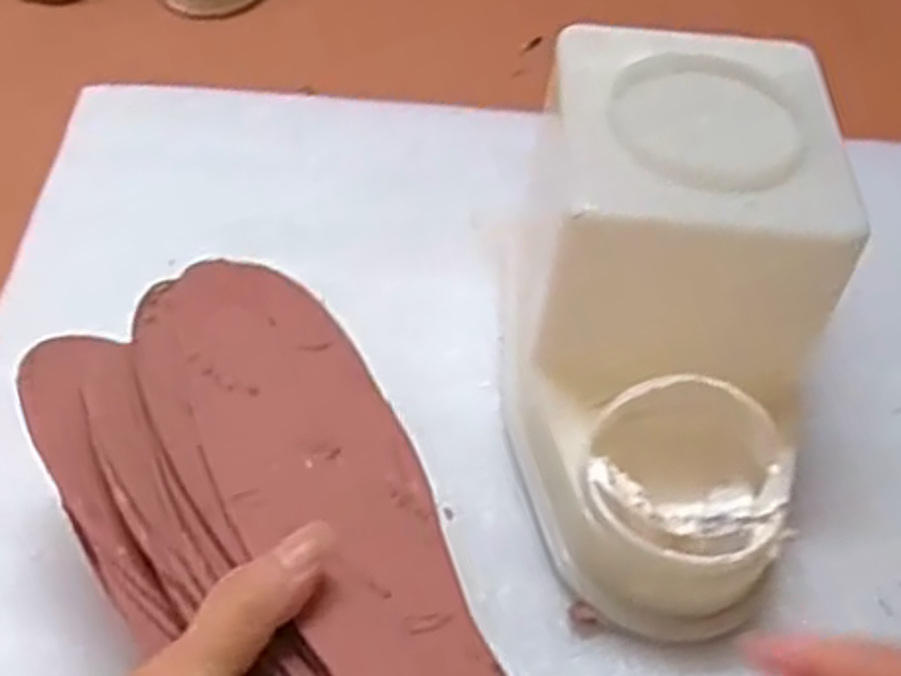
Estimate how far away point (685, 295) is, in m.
0.349
